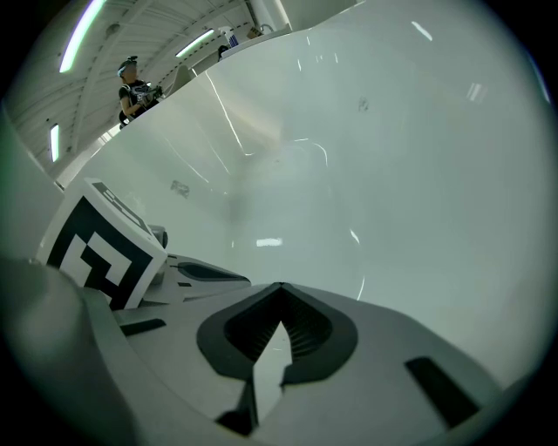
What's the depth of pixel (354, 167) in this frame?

Close to 29.0 centimeters.

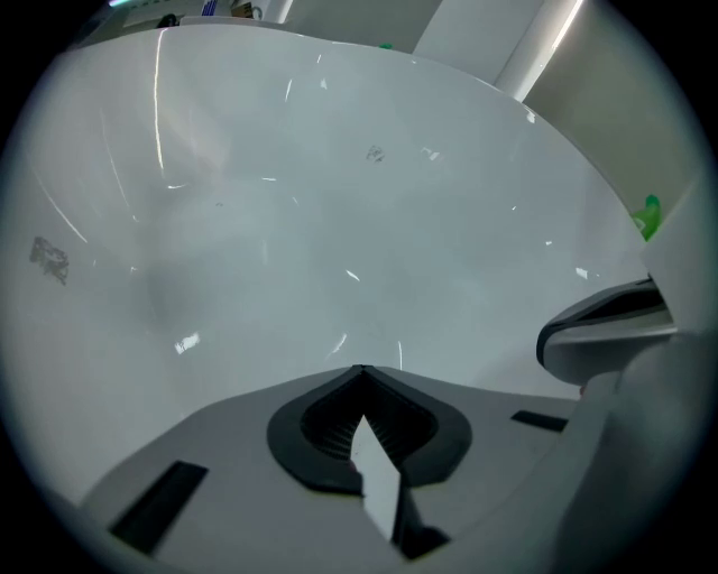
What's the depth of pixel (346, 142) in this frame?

Close to 30.1 centimeters.

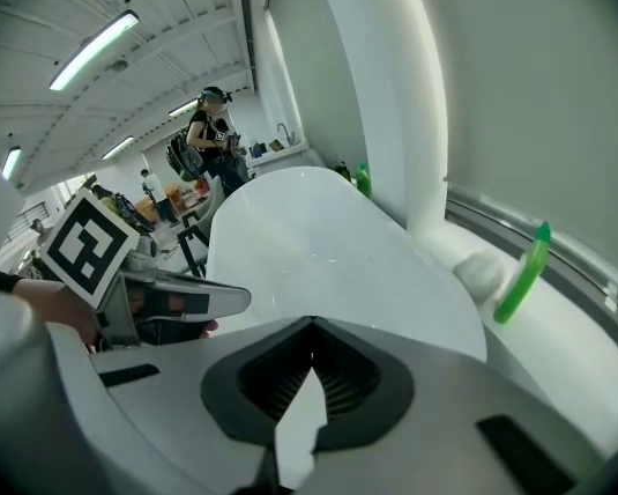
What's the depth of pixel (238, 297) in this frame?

Close to 17.9 centimeters.

